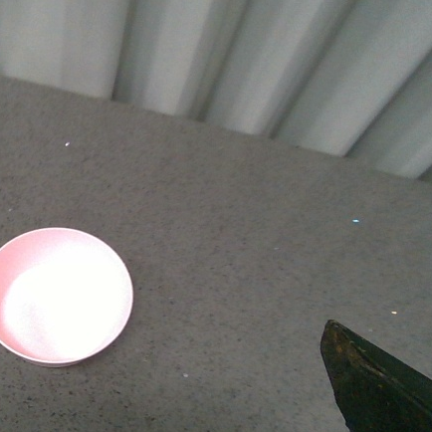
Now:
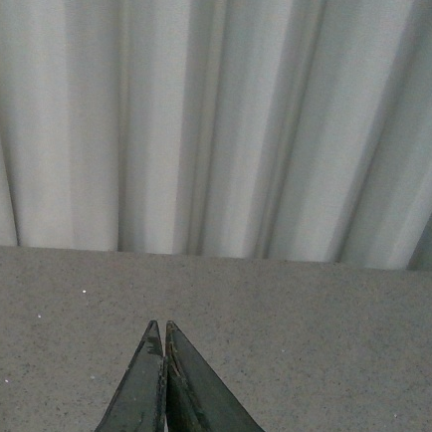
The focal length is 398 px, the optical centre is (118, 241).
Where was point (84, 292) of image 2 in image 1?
[67, 145]
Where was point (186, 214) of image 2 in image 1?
[202, 69]
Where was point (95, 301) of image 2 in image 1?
[79, 158]
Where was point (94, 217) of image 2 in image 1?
[89, 51]
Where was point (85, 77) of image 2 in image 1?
out of view
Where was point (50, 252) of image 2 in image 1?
[30, 87]
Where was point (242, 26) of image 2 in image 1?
out of view
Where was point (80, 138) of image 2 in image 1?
out of view
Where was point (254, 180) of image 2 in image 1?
[296, 40]
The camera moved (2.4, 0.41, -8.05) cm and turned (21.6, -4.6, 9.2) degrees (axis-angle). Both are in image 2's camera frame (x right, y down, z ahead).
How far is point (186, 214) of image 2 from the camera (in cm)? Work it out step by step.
Same point in image 1: (202, 69)
Lens distortion: small
Corrected for the turn = (202, 69) rotated by (-21.6, 4.6, -9.2) degrees = (212, 214)
Shift in x = 212 - 186 = 26 px
Pixels from centre = 212 - 118 = 94 px
Depth = (focal length × move right - pixels from centre × move ahead) / shift = (398 × 2.4 - 94 × (-8.05)) / 26 = (955.2 - (-756.7)) / 26 = 1711.9 / 26 = 65.8 cm
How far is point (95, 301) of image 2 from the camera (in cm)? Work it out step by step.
Same point in image 1: (79, 158)
Lens distortion: small
Corrected for the turn = (79, 158) rotated by (-21.6, 4.6, -9.2) degrees = (111, 314)
Shift in x = 111 - 95 = 16 px
Pixels from centre = 111 - 118 = -7 px
Depth = (focal length × move right - pixels from centre × move ahead) / shift = (398 × 2.4 - (-7) × (-8.05)) / 16 = (955.2 - 56.35) / 16 = 898.85 / 16 = 56.2 cm
